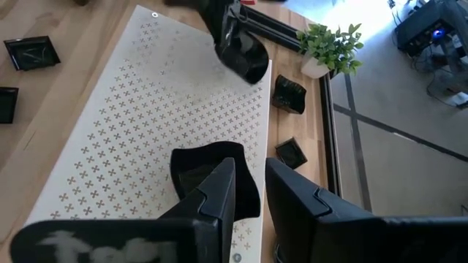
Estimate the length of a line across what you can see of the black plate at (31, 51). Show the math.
Real span ~ 5.3 cm
Edges: (29, 38), (35, 68)
Apparent span = sqrt((35 - 29)**2 + (68 - 38)**2) = 31 px
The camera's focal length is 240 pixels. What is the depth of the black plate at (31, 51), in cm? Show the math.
Depth = focal length * real span / apparent span = 240 * 5.3 / 31 = 41.0 cm
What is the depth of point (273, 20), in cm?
70.4
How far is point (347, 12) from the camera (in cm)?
299.1
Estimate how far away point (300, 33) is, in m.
0.628
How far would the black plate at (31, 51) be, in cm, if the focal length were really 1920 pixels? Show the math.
Depth = focal length * real span / apparent span = 1920 * 5.3 / 31 = 328.3 cm
